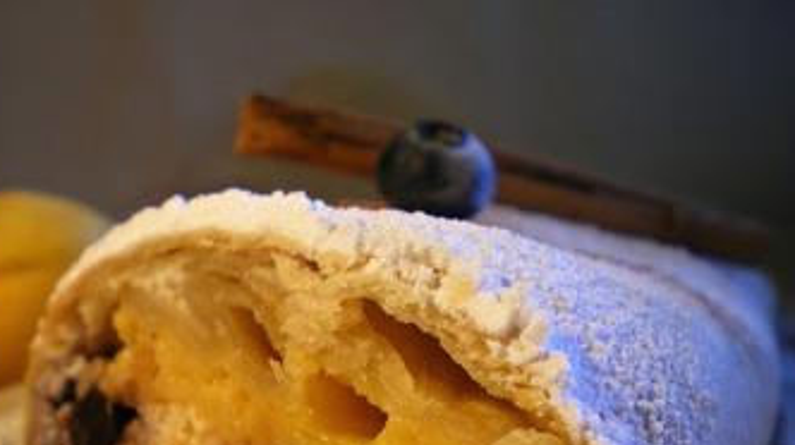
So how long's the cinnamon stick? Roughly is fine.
Roughly 8cm at its longest.

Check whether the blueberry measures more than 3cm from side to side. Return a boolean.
False

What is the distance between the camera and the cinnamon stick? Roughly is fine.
The cinnamon stick sits about 28cm away.

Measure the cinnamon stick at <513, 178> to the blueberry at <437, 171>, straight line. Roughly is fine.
About 4cm apart.

